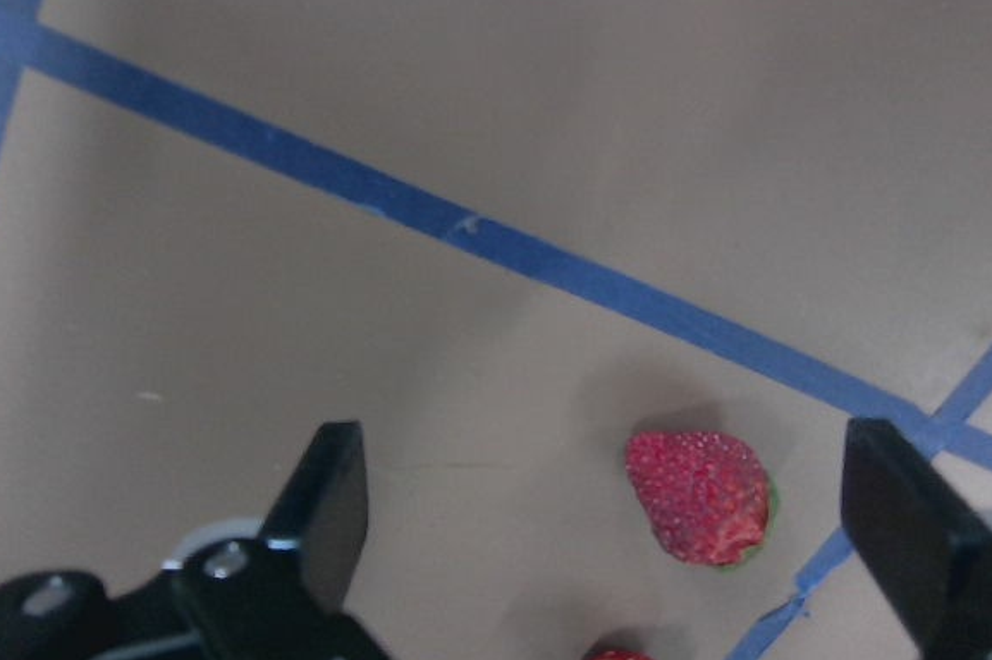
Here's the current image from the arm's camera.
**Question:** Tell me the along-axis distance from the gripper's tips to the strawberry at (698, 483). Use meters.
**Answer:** Around 0.026 m

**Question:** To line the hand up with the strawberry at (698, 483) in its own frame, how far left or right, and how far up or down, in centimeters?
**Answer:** 2.4 cm to the right / 2.2 cm down

